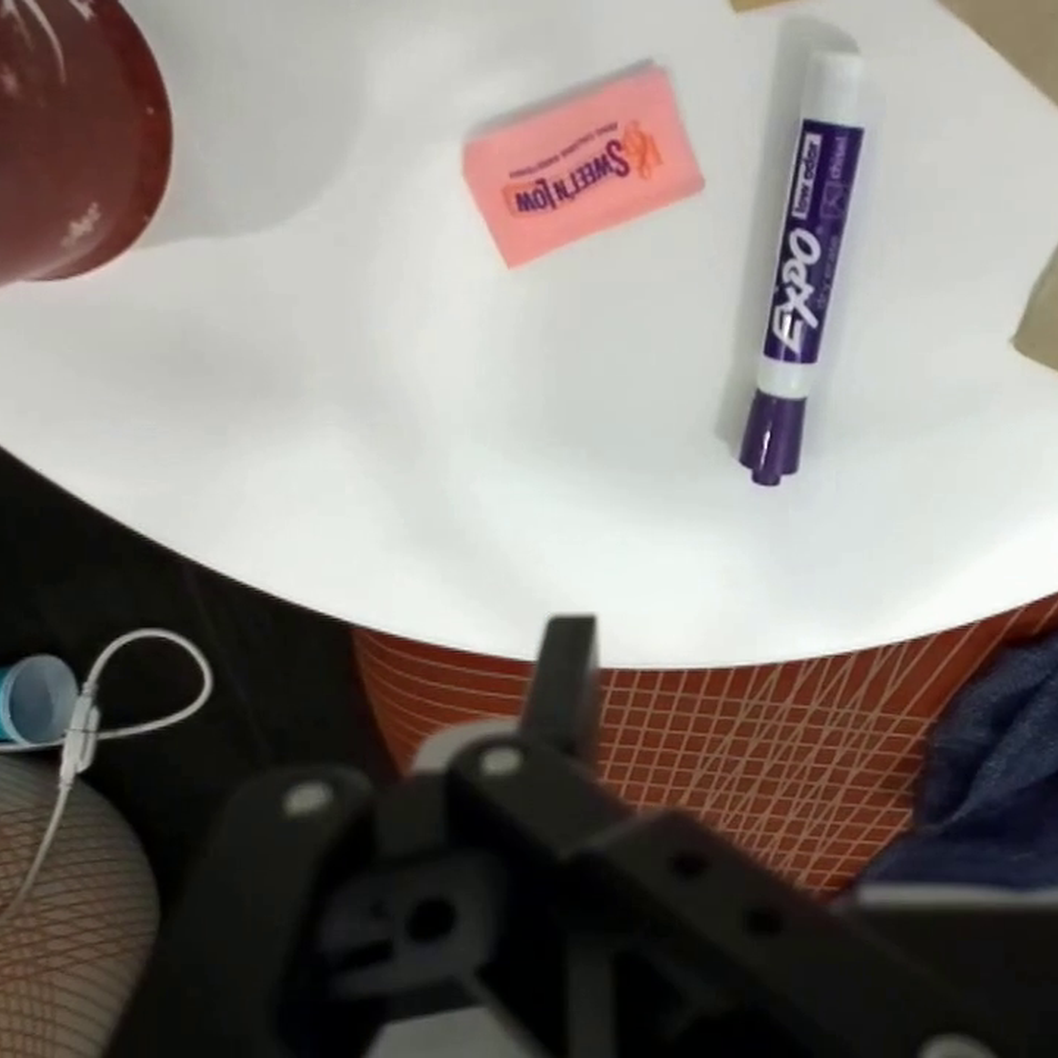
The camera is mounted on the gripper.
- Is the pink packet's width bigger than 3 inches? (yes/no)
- No
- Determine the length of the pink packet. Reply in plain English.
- Taking its longest dimension, the pink packet measures about 2.4 inches.
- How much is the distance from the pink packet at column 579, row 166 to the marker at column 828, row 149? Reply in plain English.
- Going straight from the pink packet at column 579, row 166 to the marker at column 828, row 149 covers 2.7 inches.
